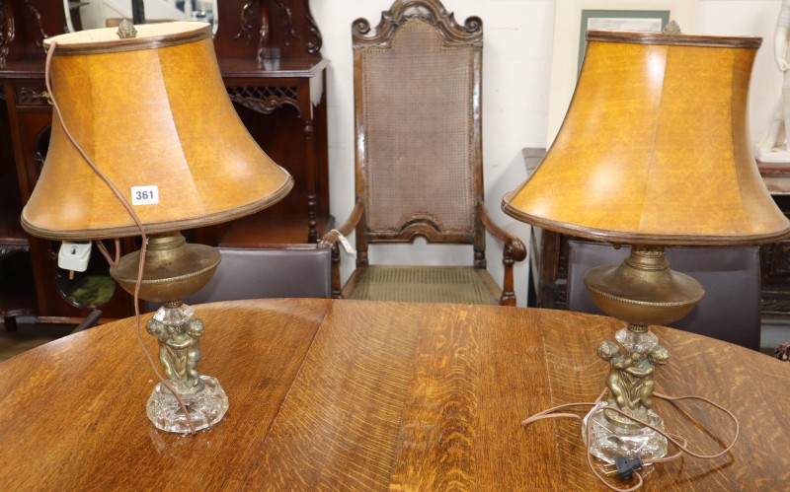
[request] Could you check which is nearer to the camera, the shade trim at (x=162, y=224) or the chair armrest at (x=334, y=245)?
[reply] the shade trim
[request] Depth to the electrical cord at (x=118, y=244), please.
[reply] approx. 1.94 m
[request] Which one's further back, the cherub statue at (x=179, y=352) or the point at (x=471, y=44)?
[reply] the point at (x=471, y=44)
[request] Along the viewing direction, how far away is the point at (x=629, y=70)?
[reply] approx. 1.76 m
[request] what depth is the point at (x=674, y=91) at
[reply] approx. 1.74 m
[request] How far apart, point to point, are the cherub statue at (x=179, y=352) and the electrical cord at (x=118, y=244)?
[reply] approx. 0.22 m
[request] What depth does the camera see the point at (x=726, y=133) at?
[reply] approx. 1.76 m
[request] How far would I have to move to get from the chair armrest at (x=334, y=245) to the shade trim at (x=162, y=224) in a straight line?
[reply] approx. 1.38 m
